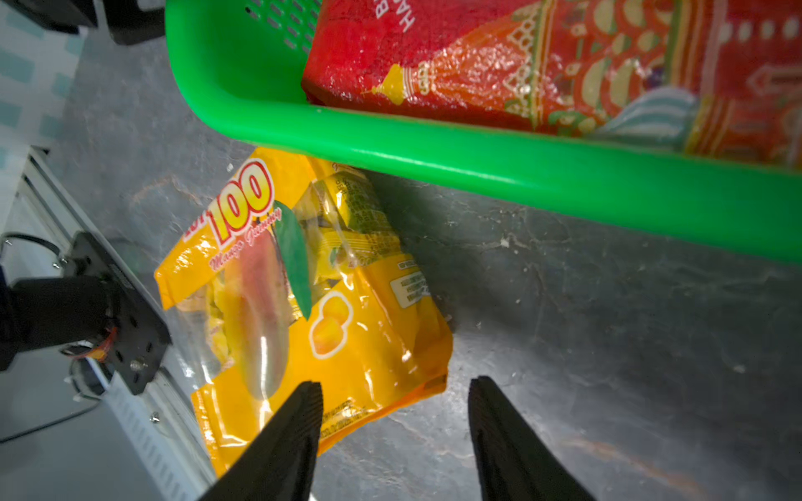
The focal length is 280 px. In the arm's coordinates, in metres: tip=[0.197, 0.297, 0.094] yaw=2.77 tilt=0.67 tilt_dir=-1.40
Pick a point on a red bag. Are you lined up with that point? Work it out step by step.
Red bag: pixel (681, 75)
Going straight down, the gripper lands at: (420, 377)
Gap right in the picture: about 0.084 m
Gap up in the picture: about 0.095 m
Picture right, in the arm's axes = (cos(yaw), sin(yaw)) = (cos(2.77), sin(2.77)) = (-0.932, 0.363)
Picture up, in the arm's axes = (-sin(yaw), cos(yaw)) = (-0.363, -0.932)
Move = gap right * picture right + gap up * picture up = 0.084 * (-0.932, 0.363) + 0.095 * (-0.363, -0.932) = (-0.113, -0.058) m
Target = tip + move = (0.197, 0.297) + (-0.113, -0.058) = (0.084, 0.239) m
Distance to move = sqrt((-0.113)^2 + (-0.058)^2) = 0.127 m
Lined up (within 0.02 m)? 0.127 >= 0.02, so no
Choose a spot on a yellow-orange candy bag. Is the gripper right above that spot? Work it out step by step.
Yellow-orange candy bag: pixel (296, 289)
Going straight down, the gripper lands at: (420, 377)
Gap right in the picture: about -0.066 m
Gap up in the picture: about 0.032 m
Picture right, in the arm's axes = (cos(yaw), sin(yaw)) = (cos(2.77), sin(2.77)) = (-0.932, 0.363)
Picture up, in the arm's axes = (-sin(yaw), cos(yaw)) = (-0.363, -0.932)
Move = gap right * picture right + gap up * picture up = -0.066 * (-0.932, 0.363) + 0.032 * (-0.363, -0.932) = (0.050, -0.054) m
Target = tip + move = (0.197, 0.297) + (0.050, -0.054) = (0.247, 0.243) m
Distance to move = sqrt(0.050^2 + (-0.054)^2) = 0.074 m
Lined up (within 0.02 m)? 0.074 >= 0.02, so no
